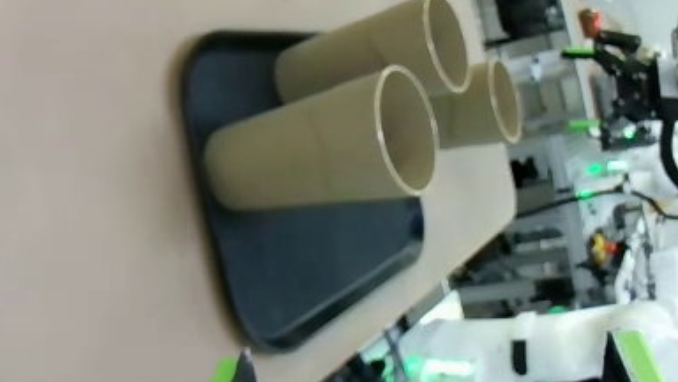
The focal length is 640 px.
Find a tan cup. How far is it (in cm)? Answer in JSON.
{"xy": [352, 142], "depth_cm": 39.2}
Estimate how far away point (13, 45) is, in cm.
34.2
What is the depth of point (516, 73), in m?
2.33
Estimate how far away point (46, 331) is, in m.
0.32
